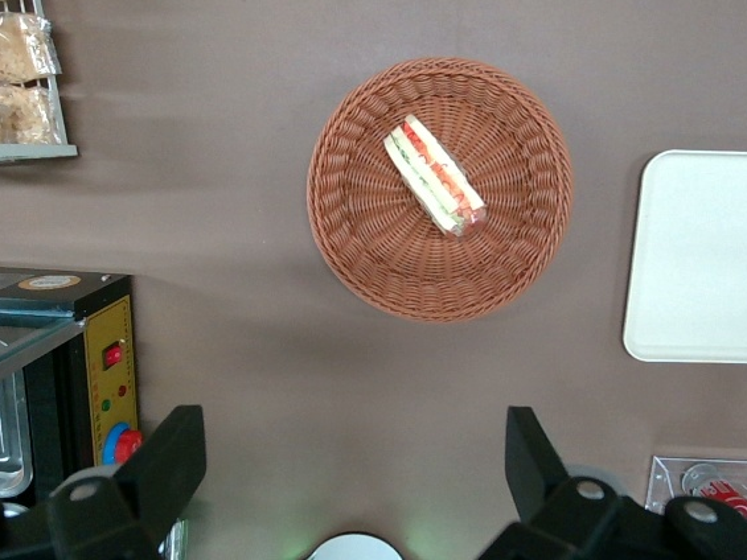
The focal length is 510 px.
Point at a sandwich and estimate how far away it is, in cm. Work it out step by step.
Pixel: (432, 173)
Endpoints: (412, 190), (453, 161)
Size in pixels = √((453 − 412)² + (190 − 161)²) = 50 px
Real size ≈ 5.1 cm
Depth = focal length × real size ÷ size in pixels = 510 × 5.1 ÷ 50 = 52.0 cm
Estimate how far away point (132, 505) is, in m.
0.110
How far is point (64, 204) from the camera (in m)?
0.634
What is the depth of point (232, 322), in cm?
66.2
